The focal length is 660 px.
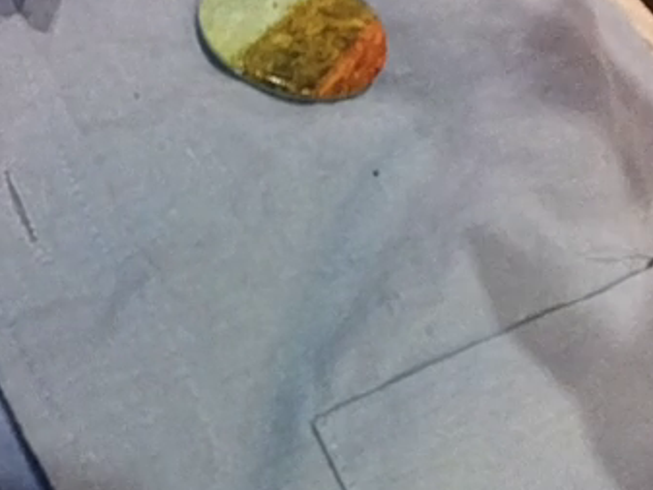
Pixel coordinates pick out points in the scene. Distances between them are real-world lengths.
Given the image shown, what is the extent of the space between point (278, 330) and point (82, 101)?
0.177ft

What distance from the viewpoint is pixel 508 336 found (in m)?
0.131

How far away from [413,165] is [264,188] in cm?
3.7

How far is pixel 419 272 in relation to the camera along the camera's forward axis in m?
0.130

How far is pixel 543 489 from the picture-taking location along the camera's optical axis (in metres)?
0.118

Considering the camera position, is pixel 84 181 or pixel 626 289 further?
pixel 626 289

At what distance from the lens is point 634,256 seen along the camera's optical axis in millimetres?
155

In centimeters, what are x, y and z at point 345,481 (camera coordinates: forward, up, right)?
(10.3, -3.8, 0.3)

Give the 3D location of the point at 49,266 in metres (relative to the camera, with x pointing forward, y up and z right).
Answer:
(0.093, -0.003, -0.042)

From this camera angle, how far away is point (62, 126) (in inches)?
4.19

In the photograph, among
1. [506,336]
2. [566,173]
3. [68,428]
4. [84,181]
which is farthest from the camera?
[566,173]

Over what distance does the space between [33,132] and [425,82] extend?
0.092 metres

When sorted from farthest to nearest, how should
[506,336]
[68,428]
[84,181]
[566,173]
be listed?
[566,173] > [506,336] > [84,181] > [68,428]

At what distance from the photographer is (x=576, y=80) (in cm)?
16.9

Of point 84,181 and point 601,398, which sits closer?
point 84,181

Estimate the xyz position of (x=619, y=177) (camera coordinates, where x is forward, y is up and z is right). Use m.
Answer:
(0.161, 0.019, 0.076)

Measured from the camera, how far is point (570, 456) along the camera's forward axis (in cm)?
12.4

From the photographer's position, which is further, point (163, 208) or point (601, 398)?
point (601, 398)

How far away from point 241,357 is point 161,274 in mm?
18

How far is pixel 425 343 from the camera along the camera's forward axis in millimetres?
123

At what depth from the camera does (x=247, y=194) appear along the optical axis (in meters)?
0.120

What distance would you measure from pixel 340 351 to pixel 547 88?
3.80 inches

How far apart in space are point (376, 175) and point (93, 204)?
60 mm
